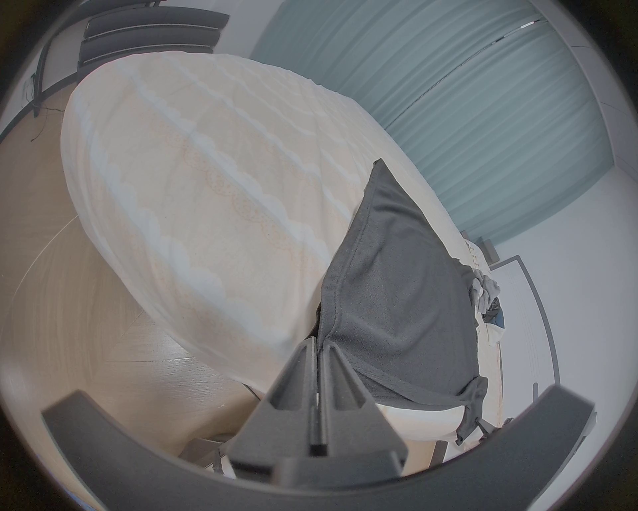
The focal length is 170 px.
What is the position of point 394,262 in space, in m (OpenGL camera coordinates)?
(0.097, -0.009, -0.209)

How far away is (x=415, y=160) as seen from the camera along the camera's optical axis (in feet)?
4.191

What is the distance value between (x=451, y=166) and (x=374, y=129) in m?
1.045

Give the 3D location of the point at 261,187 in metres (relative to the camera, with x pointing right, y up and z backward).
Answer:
(-0.048, 0.057, -0.134)

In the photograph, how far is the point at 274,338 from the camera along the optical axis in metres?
0.105

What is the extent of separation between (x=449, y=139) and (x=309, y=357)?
5.834 feet

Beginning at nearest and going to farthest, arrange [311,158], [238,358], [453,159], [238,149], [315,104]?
[238,358], [238,149], [311,158], [315,104], [453,159]

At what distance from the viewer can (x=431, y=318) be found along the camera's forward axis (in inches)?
8.51

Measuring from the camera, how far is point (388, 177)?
335 mm

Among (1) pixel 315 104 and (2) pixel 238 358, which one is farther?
(1) pixel 315 104

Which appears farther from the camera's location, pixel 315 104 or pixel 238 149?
pixel 315 104

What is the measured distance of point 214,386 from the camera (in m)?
0.348

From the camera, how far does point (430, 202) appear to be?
26.41 inches

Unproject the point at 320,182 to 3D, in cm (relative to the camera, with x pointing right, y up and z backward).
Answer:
(0.3, 8.4, -18.6)

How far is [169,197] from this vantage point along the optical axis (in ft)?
0.294

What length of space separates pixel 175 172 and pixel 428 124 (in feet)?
5.629

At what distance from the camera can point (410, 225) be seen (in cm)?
30.1

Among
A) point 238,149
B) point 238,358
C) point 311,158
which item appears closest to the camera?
point 238,358

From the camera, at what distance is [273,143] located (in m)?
0.167

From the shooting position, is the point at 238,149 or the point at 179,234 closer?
the point at 179,234

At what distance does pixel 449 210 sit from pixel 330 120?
170.1 cm

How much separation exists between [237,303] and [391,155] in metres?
0.707

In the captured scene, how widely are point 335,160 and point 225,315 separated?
24.6 centimetres
